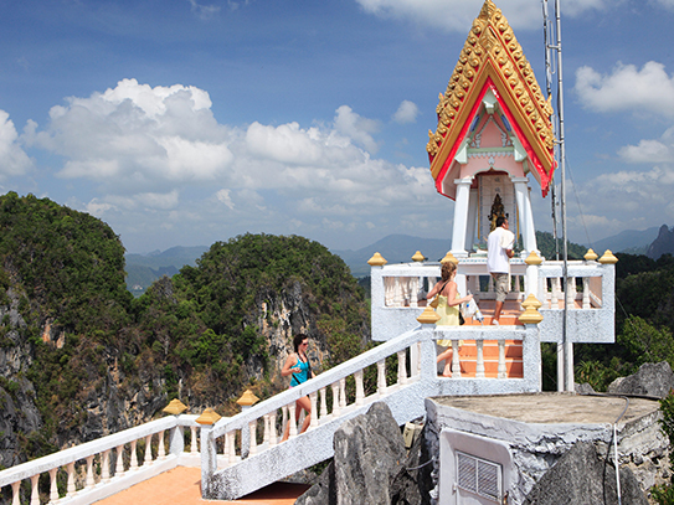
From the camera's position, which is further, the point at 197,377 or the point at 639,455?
the point at 197,377

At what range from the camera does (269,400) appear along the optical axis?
7.47 metres

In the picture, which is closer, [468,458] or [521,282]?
[468,458]

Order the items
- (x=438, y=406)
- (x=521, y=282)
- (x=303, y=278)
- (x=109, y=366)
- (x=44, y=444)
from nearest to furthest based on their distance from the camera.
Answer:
(x=438, y=406) → (x=521, y=282) → (x=44, y=444) → (x=109, y=366) → (x=303, y=278)

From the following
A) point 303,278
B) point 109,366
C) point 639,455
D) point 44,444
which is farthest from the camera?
point 303,278

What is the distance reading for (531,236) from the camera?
33.9 ft

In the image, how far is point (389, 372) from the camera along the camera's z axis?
16708 mm

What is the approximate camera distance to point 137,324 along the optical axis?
52515mm

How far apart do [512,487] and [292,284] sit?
200ft

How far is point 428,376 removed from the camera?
22.9 ft

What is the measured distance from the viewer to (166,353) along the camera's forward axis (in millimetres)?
53490

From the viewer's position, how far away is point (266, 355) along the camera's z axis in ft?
207

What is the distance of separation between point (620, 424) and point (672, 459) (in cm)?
46

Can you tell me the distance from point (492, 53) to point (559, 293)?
4401 millimetres

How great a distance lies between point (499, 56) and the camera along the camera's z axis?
9.48m

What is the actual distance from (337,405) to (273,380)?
5472 centimetres

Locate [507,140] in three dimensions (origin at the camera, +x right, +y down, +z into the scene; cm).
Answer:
(310, -204, 1011)

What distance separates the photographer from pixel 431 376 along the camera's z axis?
6.98 meters

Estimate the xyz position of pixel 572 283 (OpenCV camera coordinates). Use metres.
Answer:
(3.67, 0.48, 8.56)

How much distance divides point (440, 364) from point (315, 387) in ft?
5.36

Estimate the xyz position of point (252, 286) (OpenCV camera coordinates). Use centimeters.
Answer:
(-950, 380, 6412)

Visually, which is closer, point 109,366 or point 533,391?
point 533,391

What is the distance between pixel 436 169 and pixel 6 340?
130 ft
